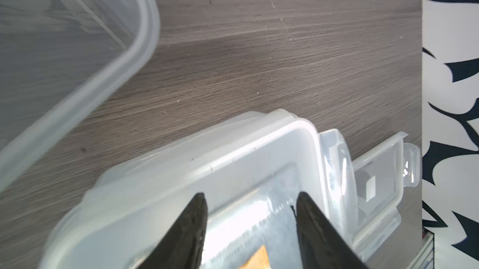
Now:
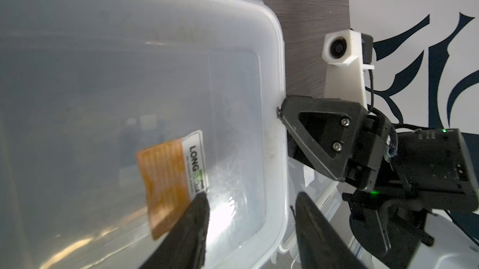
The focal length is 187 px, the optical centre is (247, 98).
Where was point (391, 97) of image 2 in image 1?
[470, 121]
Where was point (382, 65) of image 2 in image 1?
[459, 88]
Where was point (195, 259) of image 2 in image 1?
on the gripper
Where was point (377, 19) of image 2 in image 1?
[456, 39]
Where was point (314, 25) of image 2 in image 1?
[384, 53]
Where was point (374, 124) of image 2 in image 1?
moved
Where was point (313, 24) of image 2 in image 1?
[383, 51]
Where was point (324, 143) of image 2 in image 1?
moved
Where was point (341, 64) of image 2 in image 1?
moved
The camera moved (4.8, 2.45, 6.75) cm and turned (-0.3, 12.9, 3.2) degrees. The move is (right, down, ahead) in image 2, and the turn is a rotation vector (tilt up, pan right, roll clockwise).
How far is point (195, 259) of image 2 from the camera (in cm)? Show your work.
In image 1: it moves with the camera, so can't triangulate
Depth by eye ≈ 7.9 cm
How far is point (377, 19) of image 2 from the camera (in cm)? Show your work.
In image 1: (456, 39)
Lens distortion: small, but non-square pixels can throw off triangulation
Depth by eye ≈ 43.2 cm
